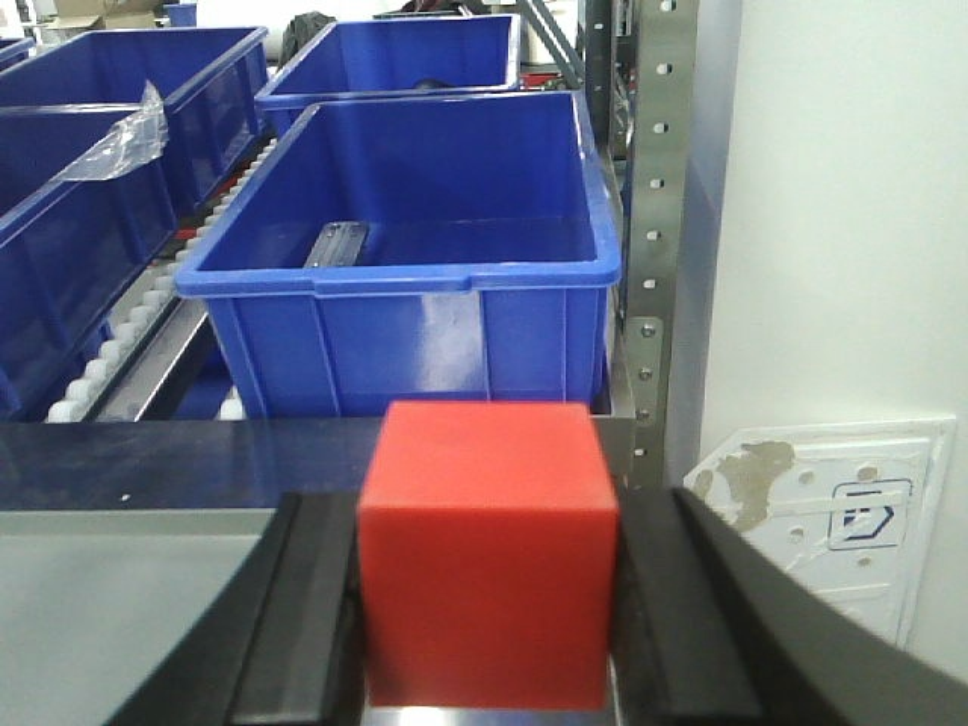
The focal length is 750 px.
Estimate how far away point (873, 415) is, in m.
0.84
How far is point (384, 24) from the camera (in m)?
1.28
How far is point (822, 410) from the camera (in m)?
0.83
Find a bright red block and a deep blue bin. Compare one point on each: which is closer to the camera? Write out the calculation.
Bright red block: at (489, 510), depth ≈ 8.8 cm
Deep blue bin: at (475, 298), depth ≈ 57.3 cm
Comparison: 8.8 < 57.3
Answer: bright red block
